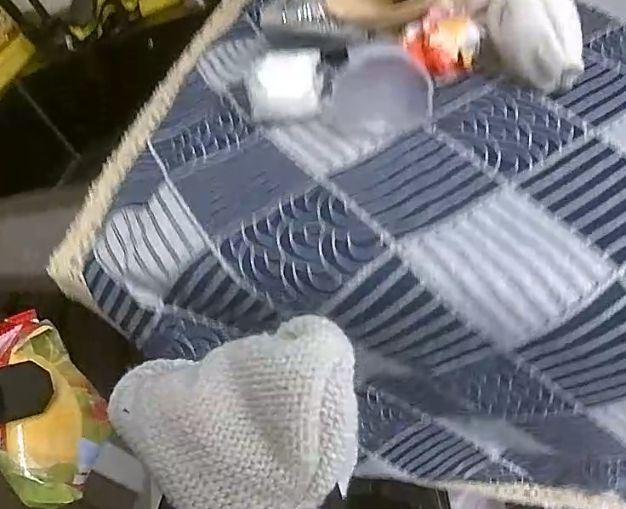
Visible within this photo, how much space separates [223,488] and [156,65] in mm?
663

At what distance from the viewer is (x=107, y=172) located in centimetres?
38.7

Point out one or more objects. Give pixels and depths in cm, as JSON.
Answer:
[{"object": "crumpled white knitted cloth", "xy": [253, 429], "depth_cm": 10.2}, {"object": "small red wrapper", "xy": [440, 42], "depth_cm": 29.8}, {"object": "blue patterned tablecloth", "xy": [593, 242], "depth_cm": 22.6}]

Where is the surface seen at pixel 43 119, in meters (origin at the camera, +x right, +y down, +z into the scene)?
(-0.431, -0.243, 0.769)

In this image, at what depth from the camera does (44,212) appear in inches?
15.66

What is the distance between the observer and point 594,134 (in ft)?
0.89

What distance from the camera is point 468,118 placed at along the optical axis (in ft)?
1.00

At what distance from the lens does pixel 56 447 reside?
0.15 metres

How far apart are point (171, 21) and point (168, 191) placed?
37.5 cm

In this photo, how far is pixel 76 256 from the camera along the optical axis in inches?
13.19

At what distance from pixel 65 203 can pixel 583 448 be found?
1.418 ft

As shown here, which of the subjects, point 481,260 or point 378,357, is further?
point 378,357

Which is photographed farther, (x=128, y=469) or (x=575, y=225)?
(x=128, y=469)

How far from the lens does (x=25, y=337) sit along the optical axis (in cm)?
16.9

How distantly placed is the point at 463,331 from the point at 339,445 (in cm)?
15.9

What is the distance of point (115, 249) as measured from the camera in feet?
1.04

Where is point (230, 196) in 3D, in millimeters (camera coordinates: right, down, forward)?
(-50, -36, 317)

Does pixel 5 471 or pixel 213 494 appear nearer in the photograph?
pixel 213 494
